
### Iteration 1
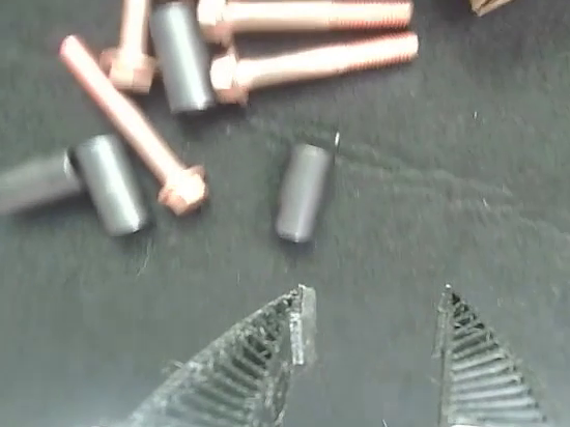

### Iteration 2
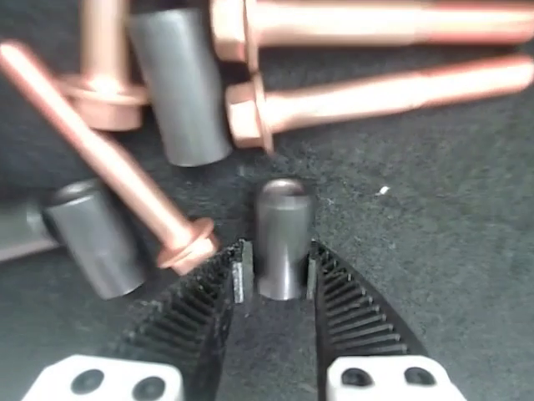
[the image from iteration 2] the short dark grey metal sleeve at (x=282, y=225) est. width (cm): 2
